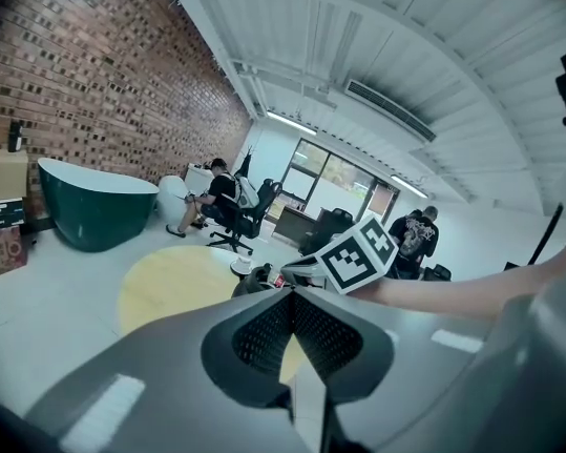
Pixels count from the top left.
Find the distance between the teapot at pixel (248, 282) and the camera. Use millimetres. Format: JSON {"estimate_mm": 325}
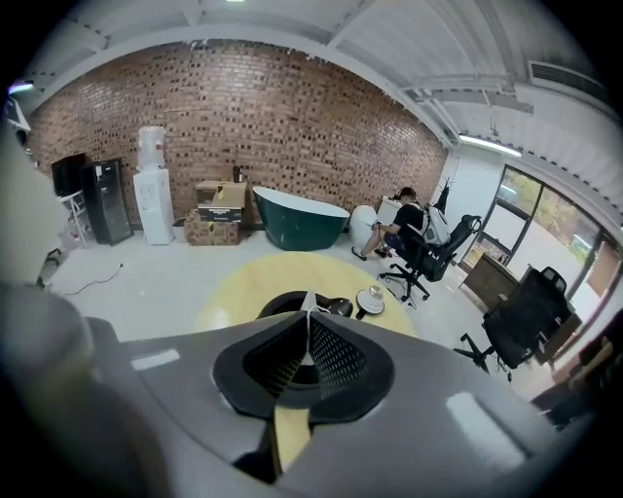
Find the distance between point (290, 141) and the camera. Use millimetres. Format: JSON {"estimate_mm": 1607}
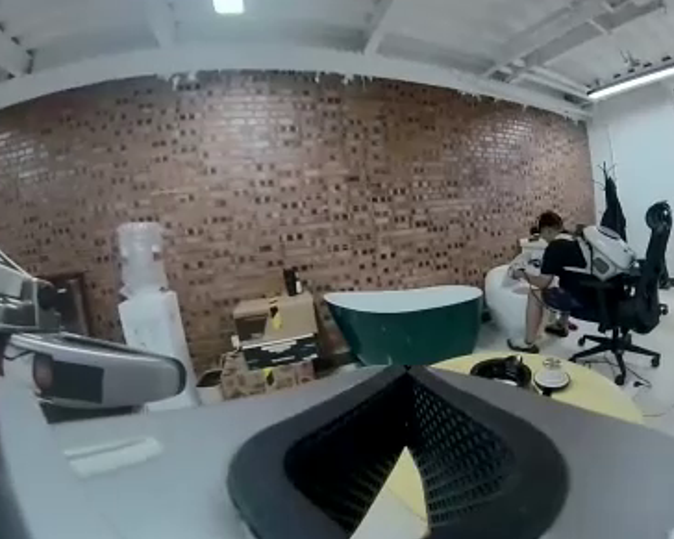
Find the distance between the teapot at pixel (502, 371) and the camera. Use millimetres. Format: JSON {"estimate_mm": 391}
